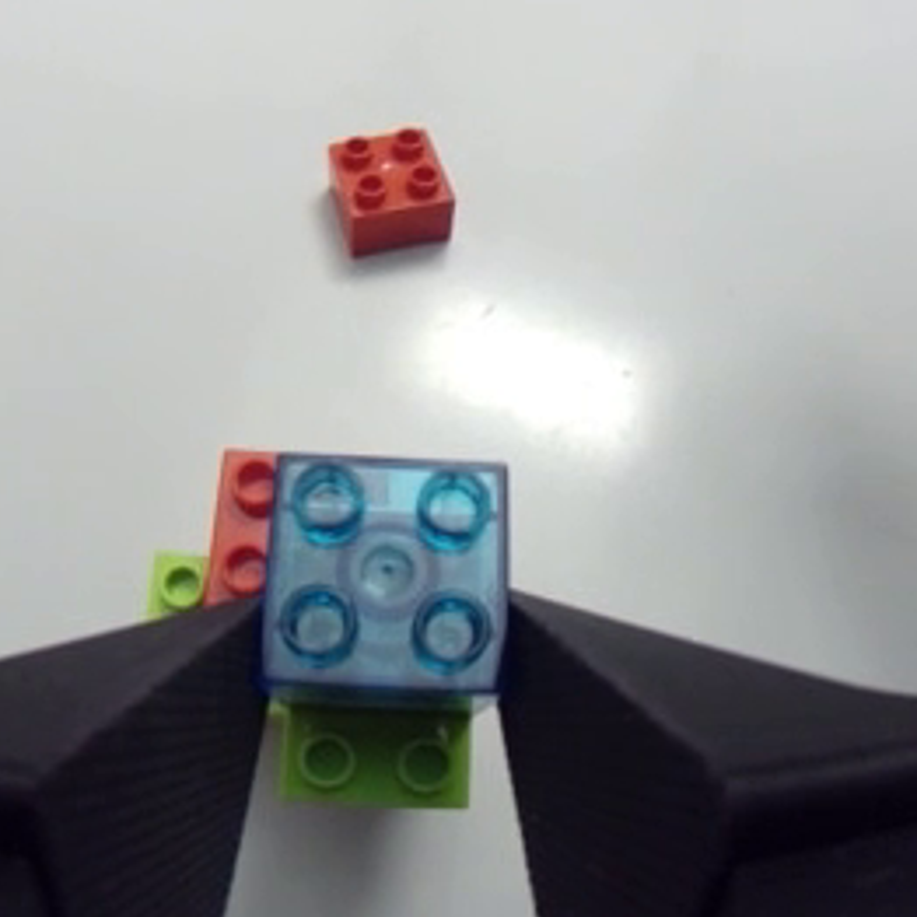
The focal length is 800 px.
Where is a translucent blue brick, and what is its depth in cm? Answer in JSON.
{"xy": [386, 561], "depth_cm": 9.8}
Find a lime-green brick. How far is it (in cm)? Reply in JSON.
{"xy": [176, 568], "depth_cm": 15.2}
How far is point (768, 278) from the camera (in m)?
0.24
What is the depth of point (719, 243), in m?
0.24
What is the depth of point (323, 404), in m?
0.21
